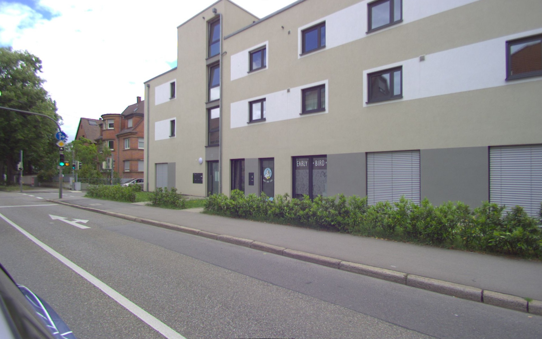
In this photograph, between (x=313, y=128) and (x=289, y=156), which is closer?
(x=313, y=128)

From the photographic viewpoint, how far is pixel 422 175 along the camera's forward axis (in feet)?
33.3

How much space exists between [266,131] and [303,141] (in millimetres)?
2463

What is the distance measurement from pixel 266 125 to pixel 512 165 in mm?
10175

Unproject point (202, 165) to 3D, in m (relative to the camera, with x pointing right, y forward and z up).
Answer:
(-4.34, 18.97, 0.21)

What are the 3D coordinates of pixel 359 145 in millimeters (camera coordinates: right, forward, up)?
(3862, 11704, 935)

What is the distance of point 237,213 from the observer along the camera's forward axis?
381 inches

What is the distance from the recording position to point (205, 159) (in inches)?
738

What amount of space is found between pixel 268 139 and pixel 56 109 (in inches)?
1666

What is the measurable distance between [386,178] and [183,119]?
1487 centimetres

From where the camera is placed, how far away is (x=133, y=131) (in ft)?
118

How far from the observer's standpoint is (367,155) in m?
11.7

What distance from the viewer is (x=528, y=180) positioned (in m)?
8.40

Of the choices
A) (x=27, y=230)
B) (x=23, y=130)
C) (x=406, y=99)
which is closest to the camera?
(x=27, y=230)

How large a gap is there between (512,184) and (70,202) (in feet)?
68.5

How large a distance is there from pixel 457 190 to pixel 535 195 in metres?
1.89

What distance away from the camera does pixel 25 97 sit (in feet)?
113

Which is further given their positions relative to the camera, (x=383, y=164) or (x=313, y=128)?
(x=313, y=128)

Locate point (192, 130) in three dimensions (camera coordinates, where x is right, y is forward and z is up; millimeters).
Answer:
(-5240, 19809, 2587)

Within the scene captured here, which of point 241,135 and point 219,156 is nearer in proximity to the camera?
point 241,135

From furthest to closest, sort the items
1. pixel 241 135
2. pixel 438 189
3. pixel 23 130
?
pixel 23 130 > pixel 241 135 > pixel 438 189

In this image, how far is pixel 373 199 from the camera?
11.5 meters

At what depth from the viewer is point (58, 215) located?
11.6 metres
